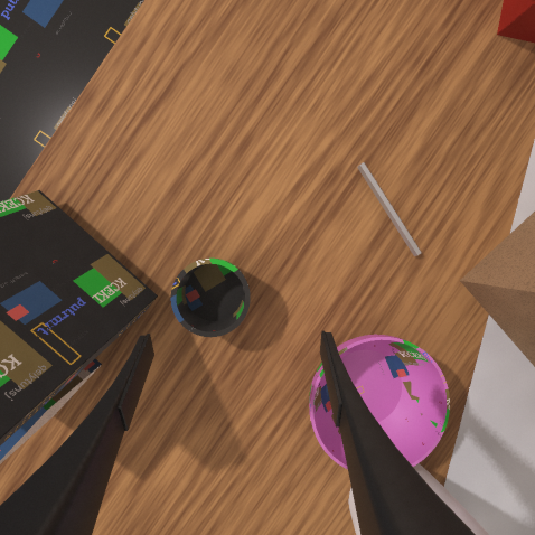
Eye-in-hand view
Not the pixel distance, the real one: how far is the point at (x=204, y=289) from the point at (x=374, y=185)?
Approx. 14.2 cm.

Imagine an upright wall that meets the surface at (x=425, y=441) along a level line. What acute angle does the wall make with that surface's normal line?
Approx. 82 deg.

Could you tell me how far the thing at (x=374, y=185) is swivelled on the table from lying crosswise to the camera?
Approx. 56 deg.

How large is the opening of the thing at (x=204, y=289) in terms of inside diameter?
Approx. 4.4 cm.

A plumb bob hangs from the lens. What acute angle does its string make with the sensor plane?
Approx. 85 deg.

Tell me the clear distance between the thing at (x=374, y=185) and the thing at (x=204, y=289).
Approx. 11.1 cm.

